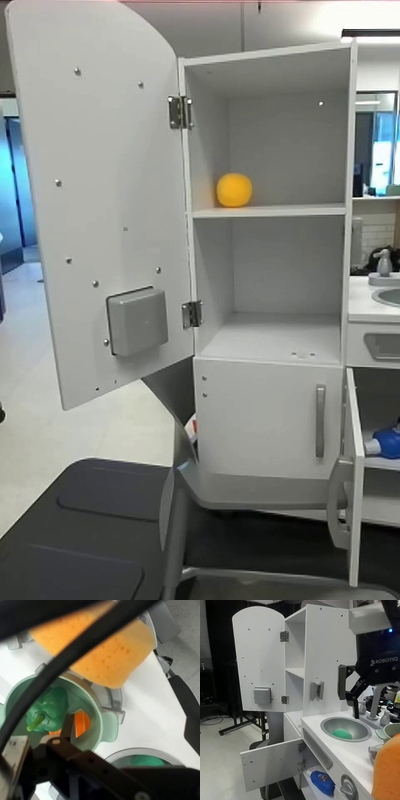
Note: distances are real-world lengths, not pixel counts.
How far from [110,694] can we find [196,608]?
995 mm

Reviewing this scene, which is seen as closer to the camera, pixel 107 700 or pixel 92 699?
pixel 92 699

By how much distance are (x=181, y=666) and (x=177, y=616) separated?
0.264m

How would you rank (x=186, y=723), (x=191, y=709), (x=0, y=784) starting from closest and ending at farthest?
(x=0, y=784), (x=186, y=723), (x=191, y=709)

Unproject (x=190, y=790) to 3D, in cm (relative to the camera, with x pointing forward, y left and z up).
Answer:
(8.2, -3.6, -3.6)

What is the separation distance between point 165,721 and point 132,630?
164mm

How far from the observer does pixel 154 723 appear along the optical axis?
29.9 centimetres

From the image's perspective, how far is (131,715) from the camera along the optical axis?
0.301 metres

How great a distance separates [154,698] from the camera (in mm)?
287

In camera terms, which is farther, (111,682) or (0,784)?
(111,682)

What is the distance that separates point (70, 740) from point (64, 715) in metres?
0.119

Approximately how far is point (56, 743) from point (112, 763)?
24.0cm

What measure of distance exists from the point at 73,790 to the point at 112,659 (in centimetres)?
10.9

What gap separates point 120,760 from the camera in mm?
330

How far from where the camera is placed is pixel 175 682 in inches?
28.92

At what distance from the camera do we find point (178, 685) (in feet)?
2.392

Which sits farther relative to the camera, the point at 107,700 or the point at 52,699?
the point at 107,700

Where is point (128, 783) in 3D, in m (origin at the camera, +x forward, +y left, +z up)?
(0.074, -0.010, -0.030)

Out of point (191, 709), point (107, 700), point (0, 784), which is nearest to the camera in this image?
point (0, 784)

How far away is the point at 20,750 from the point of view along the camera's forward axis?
0.337 ft

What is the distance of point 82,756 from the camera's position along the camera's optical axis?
0.307 ft

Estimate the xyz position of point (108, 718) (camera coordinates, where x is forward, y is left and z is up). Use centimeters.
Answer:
(24.0, -1.0, -2.2)

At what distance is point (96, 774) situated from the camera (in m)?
0.082
